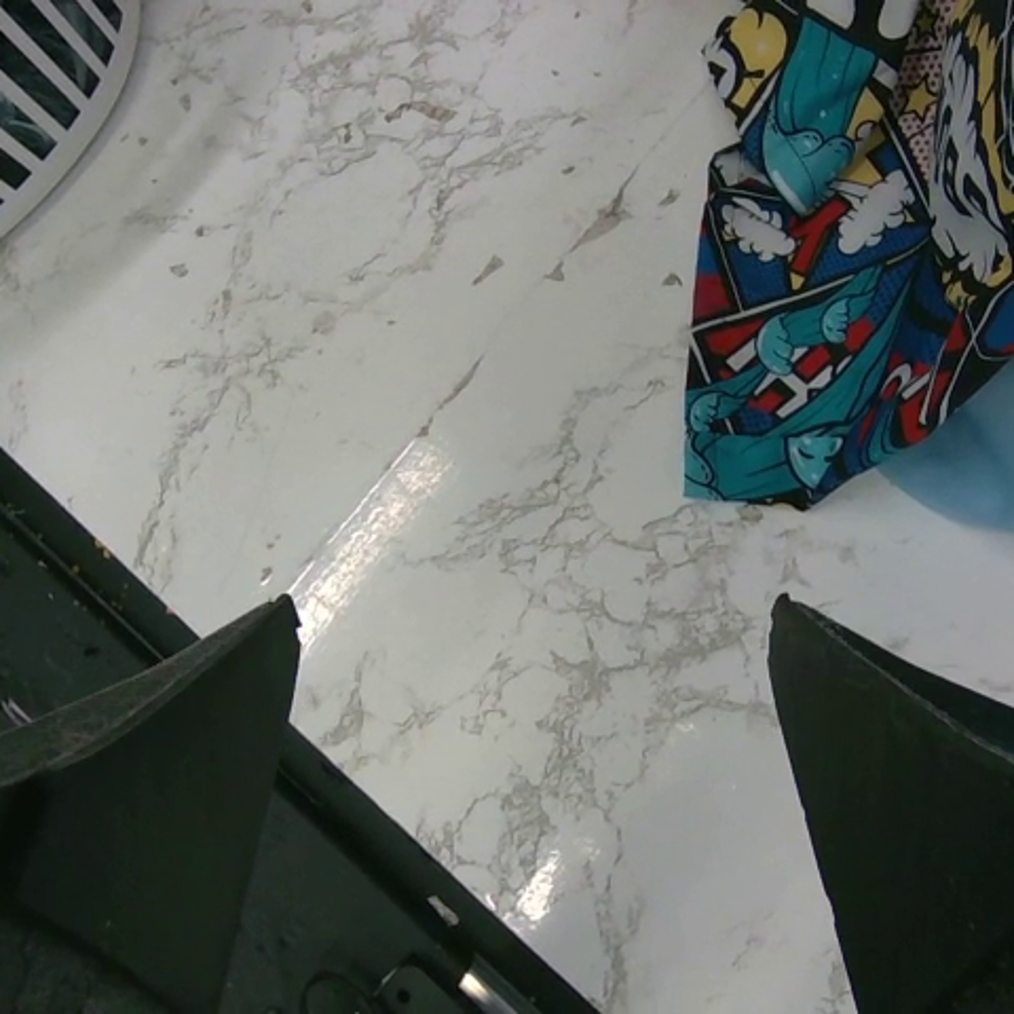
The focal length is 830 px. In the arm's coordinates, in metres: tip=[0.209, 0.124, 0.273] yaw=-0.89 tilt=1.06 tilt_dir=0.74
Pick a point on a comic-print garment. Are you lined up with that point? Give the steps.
Comic-print garment: at (949, 167)
Going straight down, the gripper lands at: (593, 651)
Error right in the picture ≈ 0.130 m
Error up in the picture ≈ 0.156 m
Picture right, in the arm's axes = (cos(yaw), sin(yaw)) = (cos(-0.89), sin(-0.89)) = (0.629, -0.777)
Picture up, in the arm's axes = (-sin(yaw), cos(yaw)) = (0.777, 0.629)
Move = error right × picture right + error up × picture up = 0.130 × (0.629, -0.777) + 0.156 × (0.777, 0.629) = (0.203, -0.003) m
Target = tip + move = (0.209, 0.124) + (0.203, -0.003) = (0.412, 0.121) m
Distance to move = √(0.203² + (-0.003)²) = 0.203 m
Lined up (within 0.02 m)? 0.203 ≥ 0.02, so no
